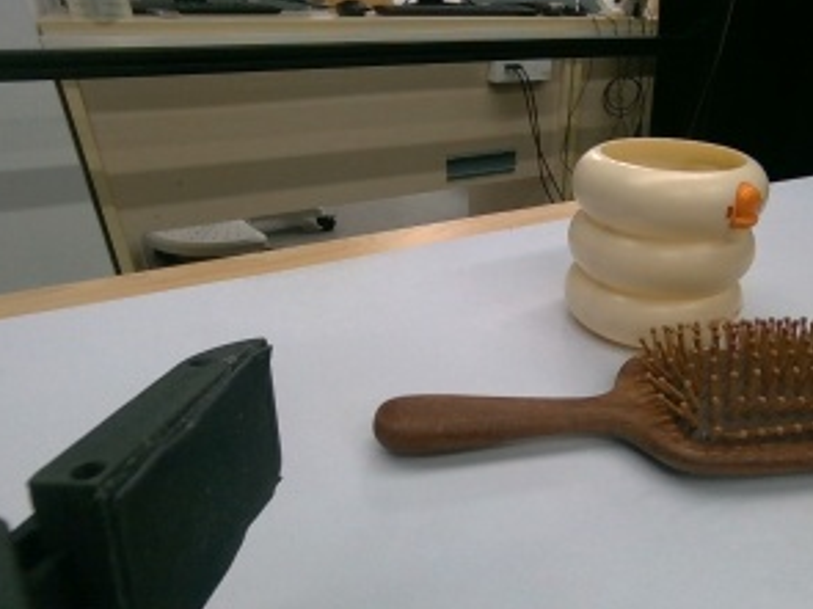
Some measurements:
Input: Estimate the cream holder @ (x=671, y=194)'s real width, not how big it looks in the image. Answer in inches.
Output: 3.8 in
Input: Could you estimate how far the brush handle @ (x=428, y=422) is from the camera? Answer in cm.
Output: 24.1 cm
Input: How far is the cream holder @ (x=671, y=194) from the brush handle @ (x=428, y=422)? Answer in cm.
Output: 15.6 cm
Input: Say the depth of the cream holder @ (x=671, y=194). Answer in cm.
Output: 28.2 cm
